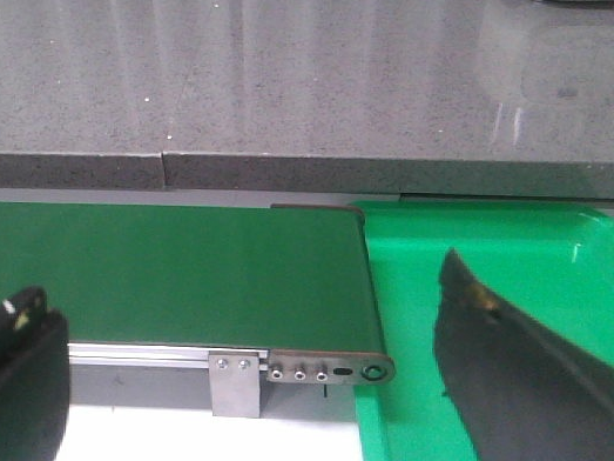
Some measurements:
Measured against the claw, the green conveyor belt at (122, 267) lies left.
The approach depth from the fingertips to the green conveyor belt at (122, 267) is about 29 cm.
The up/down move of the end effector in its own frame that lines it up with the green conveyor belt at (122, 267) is 16 cm down.
